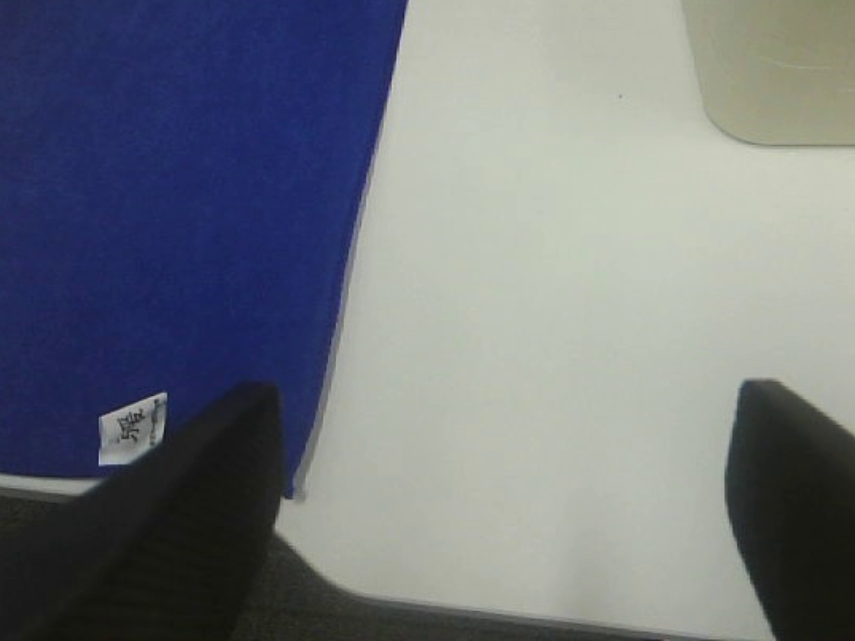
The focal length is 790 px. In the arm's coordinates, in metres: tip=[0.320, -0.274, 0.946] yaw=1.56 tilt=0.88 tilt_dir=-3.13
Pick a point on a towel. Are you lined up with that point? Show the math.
Towel: at (188, 134)
Where the gripper would land if it went straight down: (509, 594)
Gap right in the image ≈ -0.172 m
Gap up in the image ≈ 0.232 m
Image right, in the arm's axes = (cos(yaw), sin(yaw)) = (cos(1.56), sin(1.56)) = (0.011, 1.000)
Image up, in the arm's axes = (-sin(yaw), cos(yaw)) = (-1.000, 0.011)
Move = gap right · image right + gap up · image up = -0.172 · (0.011, 1.000) + 0.232 · (-1.000, 0.011) = (-0.234, -0.169) m
Target = tip + move = (0.320, -0.274) + (-0.234, -0.169) = (0.086, -0.443) m
Distance to move = √((-0.234)² + (-0.169)²) = 0.289 m
Lined up (within 0.02 m)? 0.289 ≥ 0.02, so no
